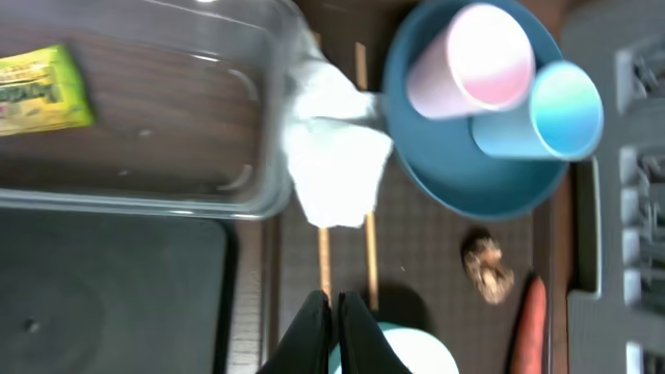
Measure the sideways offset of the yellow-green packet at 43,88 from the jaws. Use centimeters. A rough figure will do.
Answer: About 20 cm to the left.
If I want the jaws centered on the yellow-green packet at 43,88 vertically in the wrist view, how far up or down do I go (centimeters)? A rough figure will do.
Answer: Go 3 cm up.
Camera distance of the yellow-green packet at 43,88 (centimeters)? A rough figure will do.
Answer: Roughly 23 cm.
